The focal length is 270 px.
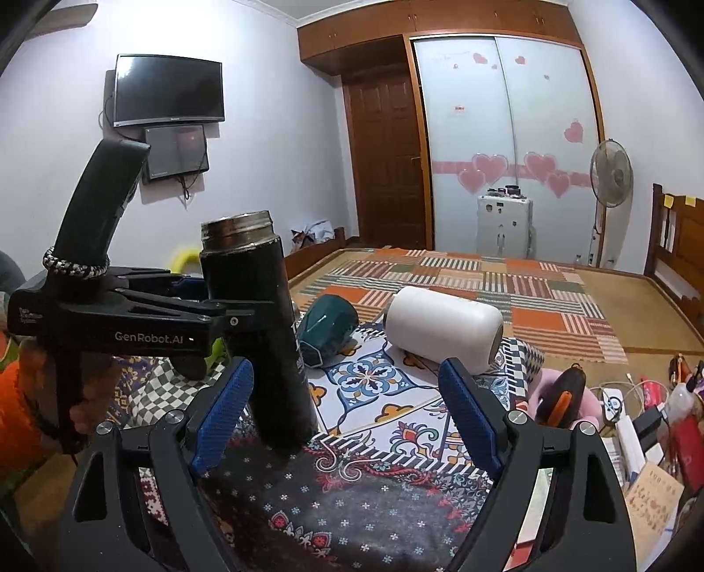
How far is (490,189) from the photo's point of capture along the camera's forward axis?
159.1 centimetres

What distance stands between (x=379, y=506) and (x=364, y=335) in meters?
0.27

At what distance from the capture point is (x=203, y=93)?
108.6 cm

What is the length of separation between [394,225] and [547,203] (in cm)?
163.4

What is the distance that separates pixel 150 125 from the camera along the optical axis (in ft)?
2.91

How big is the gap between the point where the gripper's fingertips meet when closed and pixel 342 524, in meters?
0.14

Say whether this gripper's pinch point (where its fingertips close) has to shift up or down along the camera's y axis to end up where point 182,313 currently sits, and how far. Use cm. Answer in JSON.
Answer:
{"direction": "up", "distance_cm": 2.6}

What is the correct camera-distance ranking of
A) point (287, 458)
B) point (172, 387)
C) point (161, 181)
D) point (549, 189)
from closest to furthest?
point (287, 458) < point (172, 387) < point (161, 181) < point (549, 189)

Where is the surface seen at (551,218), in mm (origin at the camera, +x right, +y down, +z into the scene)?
(1589, -568, 1577)

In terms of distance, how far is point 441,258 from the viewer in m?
1.28

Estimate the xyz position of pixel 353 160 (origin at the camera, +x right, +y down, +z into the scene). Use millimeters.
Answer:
(102, -1458, 2764)

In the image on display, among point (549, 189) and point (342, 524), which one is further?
point (549, 189)

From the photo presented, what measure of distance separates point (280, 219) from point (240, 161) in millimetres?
582

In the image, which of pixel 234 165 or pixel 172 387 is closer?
pixel 172 387

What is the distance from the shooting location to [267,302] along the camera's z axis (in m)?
0.17

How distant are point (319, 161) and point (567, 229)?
89.85 inches

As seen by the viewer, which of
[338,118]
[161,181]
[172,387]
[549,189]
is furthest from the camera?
[338,118]

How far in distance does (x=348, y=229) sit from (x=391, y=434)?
2.97 meters

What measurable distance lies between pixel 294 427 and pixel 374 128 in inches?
116.71

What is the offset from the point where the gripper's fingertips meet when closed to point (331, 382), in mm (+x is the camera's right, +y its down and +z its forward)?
(-17, 71, 186)

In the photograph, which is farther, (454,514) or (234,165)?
(234,165)

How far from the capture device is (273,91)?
1.67 metres

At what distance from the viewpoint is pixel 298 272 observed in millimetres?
1250

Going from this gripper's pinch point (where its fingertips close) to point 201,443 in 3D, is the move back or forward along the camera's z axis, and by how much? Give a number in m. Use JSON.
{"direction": "back", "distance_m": 0.066}

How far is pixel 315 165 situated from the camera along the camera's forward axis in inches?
92.93

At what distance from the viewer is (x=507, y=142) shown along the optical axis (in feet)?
5.03

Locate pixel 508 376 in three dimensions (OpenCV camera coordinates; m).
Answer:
(0.196, 0.101, 0.271)
